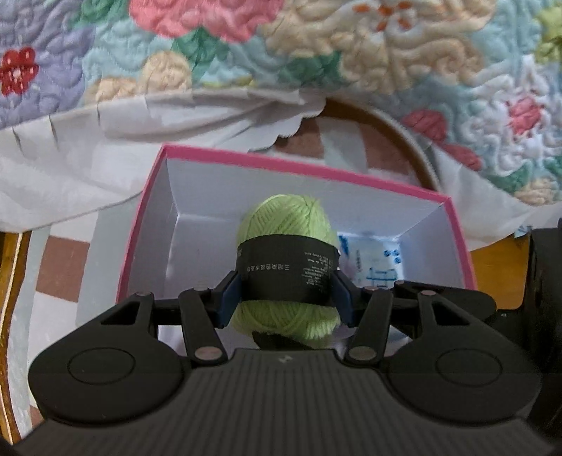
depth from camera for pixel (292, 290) Roughly 12.6 cm.
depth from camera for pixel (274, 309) Roughly 13.0 cm.
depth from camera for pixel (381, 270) Roughly 27.7 cm.
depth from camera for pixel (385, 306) Roughly 8.4 cm.
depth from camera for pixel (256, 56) Roughly 18.6 cm.
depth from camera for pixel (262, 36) Roughly 16.5 cm.
